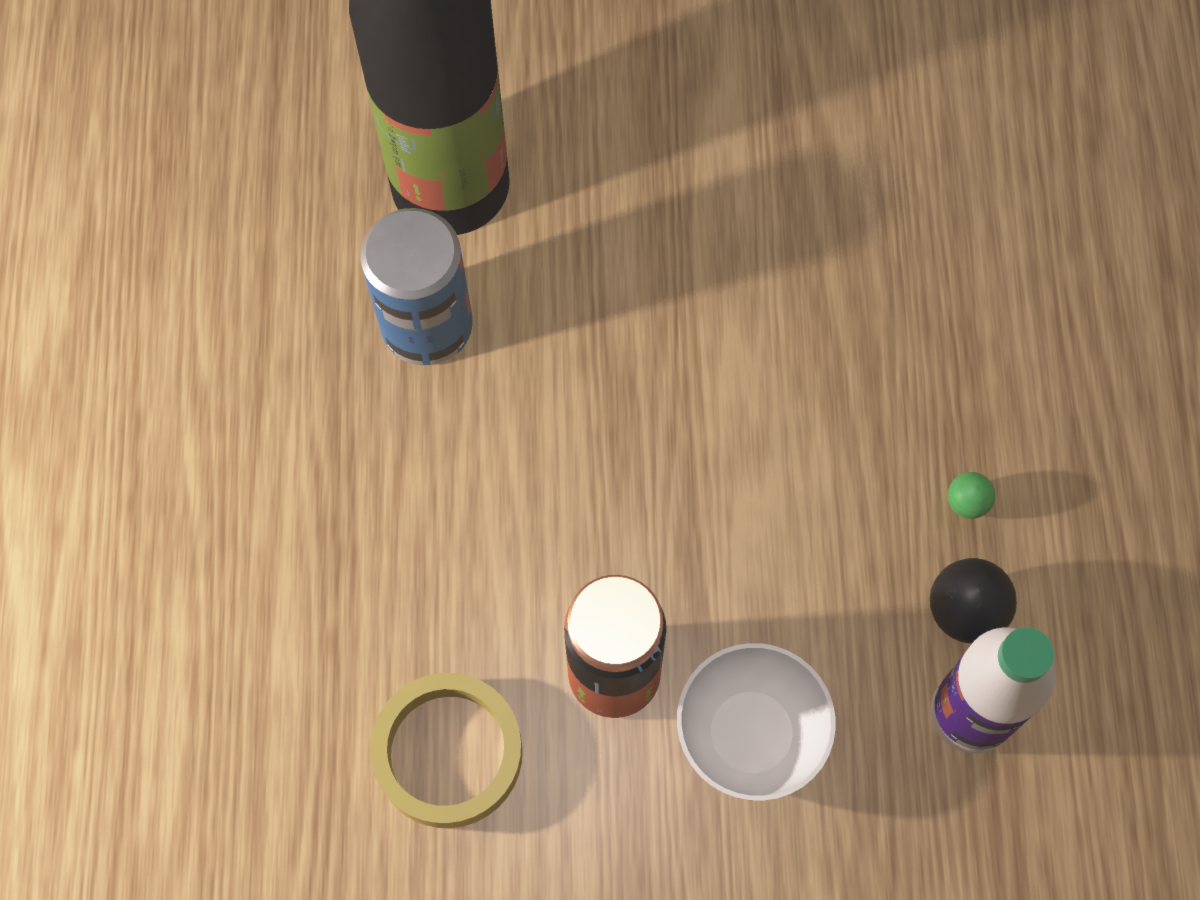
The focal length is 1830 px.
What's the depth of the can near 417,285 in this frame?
3.9 ft
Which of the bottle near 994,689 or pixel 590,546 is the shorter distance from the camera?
the bottle near 994,689
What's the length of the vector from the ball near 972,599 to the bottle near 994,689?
0.4 ft
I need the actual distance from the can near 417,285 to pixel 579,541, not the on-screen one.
0.7 ft
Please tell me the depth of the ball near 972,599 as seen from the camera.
3.9 ft
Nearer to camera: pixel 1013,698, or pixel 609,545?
pixel 1013,698
